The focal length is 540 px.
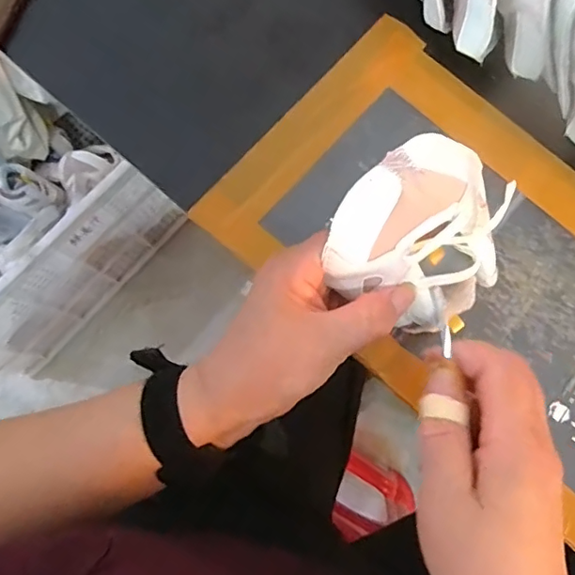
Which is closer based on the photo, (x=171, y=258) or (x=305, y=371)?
(x=305, y=371)

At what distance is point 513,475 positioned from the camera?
0.232 meters

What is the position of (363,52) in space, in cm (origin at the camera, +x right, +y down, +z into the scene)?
(6.0, -18.2, 40.4)

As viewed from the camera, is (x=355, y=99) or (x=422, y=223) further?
(x=355, y=99)

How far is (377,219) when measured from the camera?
0.898 feet

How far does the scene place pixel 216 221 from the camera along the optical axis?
38.8 centimetres

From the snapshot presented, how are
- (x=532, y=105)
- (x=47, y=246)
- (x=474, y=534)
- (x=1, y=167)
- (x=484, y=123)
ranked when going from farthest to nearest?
(x=1, y=167) → (x=47, y=246) → (x=532, y=105) → (x=484, y=123) → (x=474, y=534)

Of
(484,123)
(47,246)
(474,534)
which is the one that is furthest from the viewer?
(47,246)

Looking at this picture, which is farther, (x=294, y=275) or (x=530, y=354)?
(x=530, y=354)

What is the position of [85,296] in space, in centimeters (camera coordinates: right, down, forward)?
(-36.8, 1.2, 107.7)

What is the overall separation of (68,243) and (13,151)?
0.263 m

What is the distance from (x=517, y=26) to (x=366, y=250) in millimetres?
202

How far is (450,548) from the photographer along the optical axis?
0.233 metres

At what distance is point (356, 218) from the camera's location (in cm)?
27.6

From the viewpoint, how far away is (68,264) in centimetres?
97.0

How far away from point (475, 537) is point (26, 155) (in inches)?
42.55

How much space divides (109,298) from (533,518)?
1017 mm

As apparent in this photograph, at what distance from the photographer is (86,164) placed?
3.467 ft

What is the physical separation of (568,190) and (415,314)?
168 millimetres

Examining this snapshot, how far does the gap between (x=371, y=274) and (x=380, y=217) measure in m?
0.038

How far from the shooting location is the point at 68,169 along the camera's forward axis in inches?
41.38

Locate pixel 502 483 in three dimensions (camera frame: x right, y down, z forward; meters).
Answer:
(0.094, 0.085, 0.232)

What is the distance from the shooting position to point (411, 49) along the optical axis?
1.312 feet
